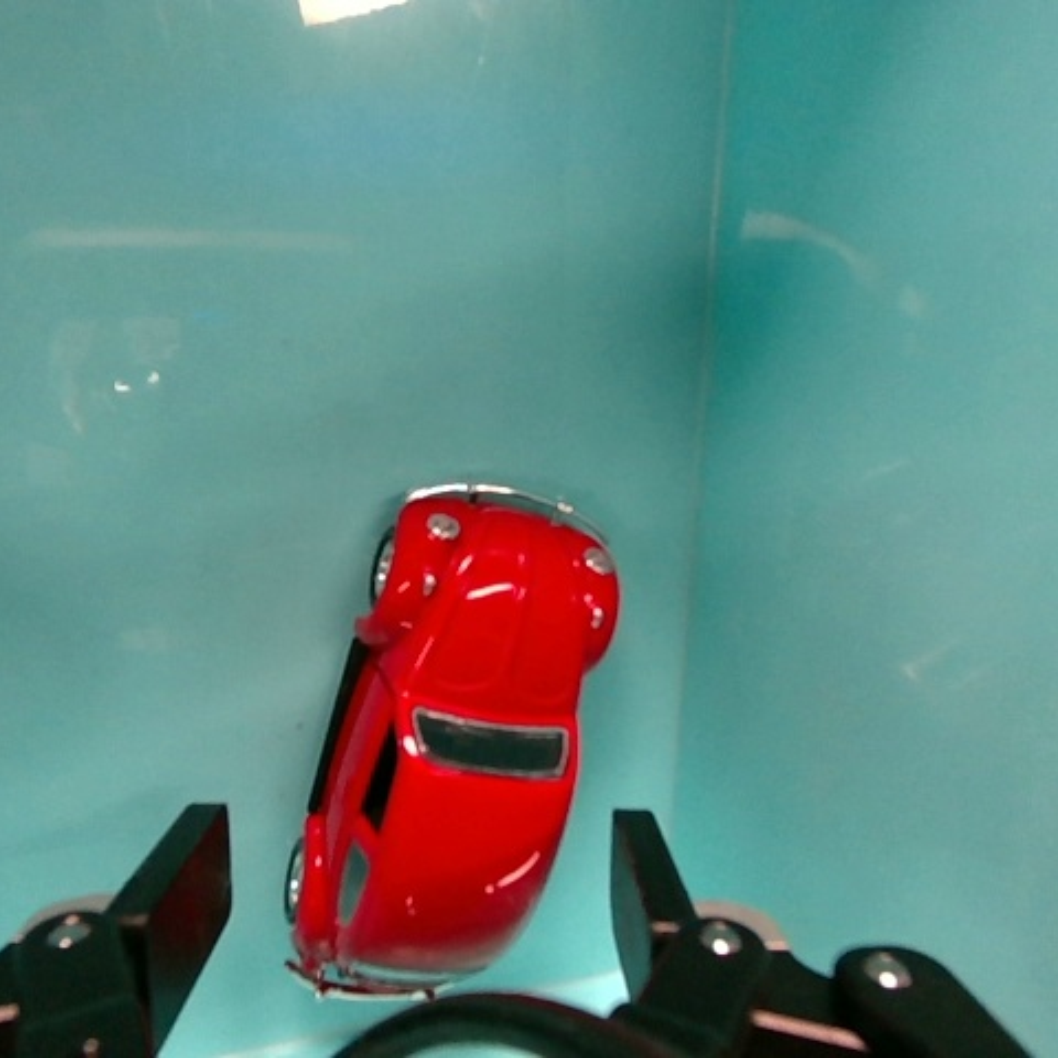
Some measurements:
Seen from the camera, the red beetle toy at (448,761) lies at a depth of 0.156 m.
